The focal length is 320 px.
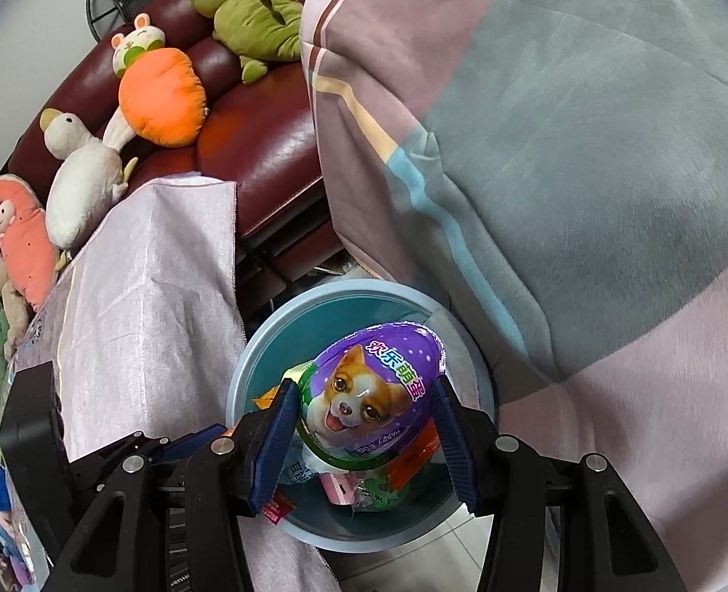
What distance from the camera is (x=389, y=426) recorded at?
0.342ft

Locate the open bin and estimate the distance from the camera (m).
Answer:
[247,380], 0.279 m

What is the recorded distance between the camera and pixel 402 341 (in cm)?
12.0

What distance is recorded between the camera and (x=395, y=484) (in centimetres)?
20.8

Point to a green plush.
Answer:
[251,25]

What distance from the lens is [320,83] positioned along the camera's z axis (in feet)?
0.74

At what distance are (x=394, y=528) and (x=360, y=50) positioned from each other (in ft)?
1.15

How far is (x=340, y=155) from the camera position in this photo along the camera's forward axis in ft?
0.90

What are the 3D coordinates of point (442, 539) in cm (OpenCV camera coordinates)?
(15.7, 48.4, 47.9)

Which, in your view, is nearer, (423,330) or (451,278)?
(423,330)

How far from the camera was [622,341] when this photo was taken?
62 millimetres

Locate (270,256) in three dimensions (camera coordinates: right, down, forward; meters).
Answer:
(-0.186, -0.079, 0.611)

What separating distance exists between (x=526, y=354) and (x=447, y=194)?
0.08 m

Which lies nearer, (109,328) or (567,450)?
(567,450)

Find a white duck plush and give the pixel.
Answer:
(81,179)

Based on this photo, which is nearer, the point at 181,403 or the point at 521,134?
the point at 521,134

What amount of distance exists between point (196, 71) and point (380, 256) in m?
0.81

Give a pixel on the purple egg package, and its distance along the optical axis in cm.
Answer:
[370, 401], 10.3 cm

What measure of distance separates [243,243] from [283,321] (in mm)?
284

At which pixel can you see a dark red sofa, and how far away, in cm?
(267,127), 49.8 cm

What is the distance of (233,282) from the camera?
0.44m

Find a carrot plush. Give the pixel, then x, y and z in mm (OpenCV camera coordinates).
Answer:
(159, 97), at (-516, -508, 558)

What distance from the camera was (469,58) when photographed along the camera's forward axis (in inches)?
4.65
